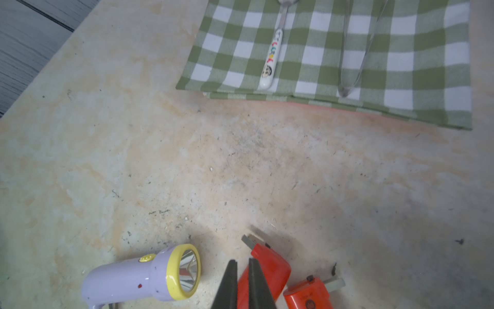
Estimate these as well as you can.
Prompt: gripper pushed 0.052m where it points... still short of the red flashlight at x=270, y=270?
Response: Nope

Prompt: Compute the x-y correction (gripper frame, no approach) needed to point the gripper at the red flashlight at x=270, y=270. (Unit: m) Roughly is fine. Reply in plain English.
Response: To center the red flashlight at x=270, y=270 on the tool axis, the gripper moves 0.02m right and 0.06m down.

